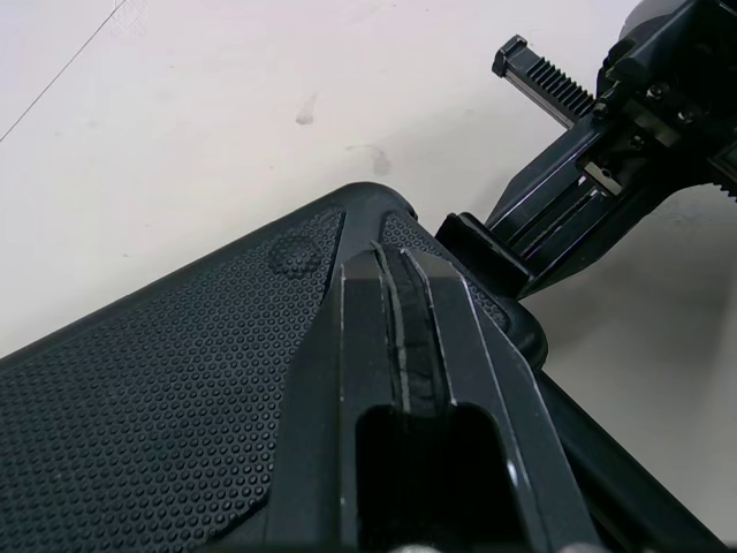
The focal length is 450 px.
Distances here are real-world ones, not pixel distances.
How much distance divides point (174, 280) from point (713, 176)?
150 mm

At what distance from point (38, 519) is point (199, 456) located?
0.030m

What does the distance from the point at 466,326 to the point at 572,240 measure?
80 mm

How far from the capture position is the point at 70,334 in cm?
10.2

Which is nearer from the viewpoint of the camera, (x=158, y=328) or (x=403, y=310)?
(x=403, y=310)

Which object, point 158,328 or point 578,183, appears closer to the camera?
point 158,328

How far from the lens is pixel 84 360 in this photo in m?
0.098

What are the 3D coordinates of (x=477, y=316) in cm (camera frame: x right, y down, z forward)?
(1.6, 0.6, 6.7)

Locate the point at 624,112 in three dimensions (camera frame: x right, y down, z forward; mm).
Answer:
(74, -48, 129)

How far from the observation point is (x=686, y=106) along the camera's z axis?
118 mm

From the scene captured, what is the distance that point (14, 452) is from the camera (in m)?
0.088

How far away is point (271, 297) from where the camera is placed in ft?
0.339

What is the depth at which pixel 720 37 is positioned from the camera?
4.34 inches

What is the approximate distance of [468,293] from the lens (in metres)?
0.071

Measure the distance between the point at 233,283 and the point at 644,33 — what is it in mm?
124

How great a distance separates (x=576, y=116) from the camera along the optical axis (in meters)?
0.147

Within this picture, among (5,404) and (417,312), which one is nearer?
(417,312)

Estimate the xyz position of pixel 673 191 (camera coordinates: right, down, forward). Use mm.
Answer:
(92, -26, 136)

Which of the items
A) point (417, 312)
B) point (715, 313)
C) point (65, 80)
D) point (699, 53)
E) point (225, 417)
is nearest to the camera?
point (417, 312)

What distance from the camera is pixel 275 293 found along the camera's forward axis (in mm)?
104

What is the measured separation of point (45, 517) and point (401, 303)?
0.249ft

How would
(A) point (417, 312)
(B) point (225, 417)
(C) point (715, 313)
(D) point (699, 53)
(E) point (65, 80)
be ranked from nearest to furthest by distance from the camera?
1. (A) point (417, 312)
2. (B) point (225, 417)
3. (D) point (699, 53)
4. (C) point (715, 313)
5. (E) point (65, 80)

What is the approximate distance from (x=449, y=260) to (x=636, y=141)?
72 millimetres
